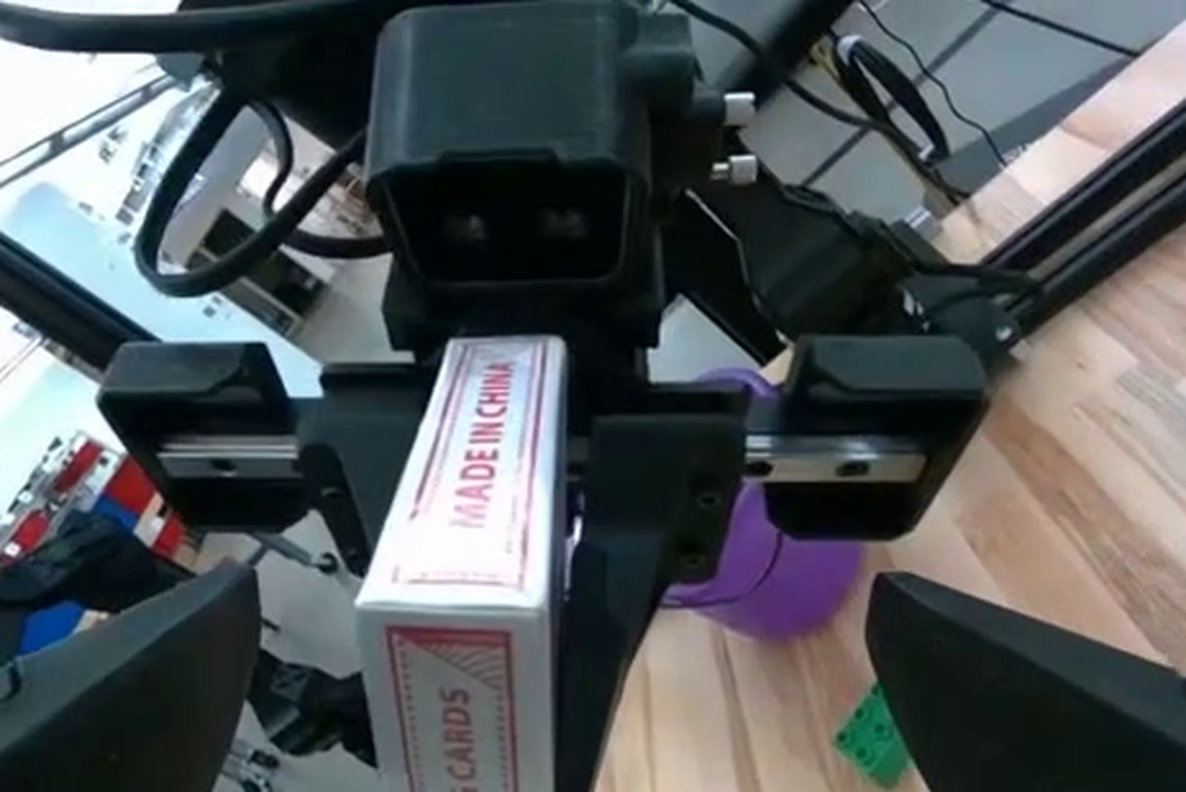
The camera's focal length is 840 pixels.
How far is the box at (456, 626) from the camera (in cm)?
8.2
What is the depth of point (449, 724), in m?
0.09
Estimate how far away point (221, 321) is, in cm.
436.6
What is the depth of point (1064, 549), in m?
0.45
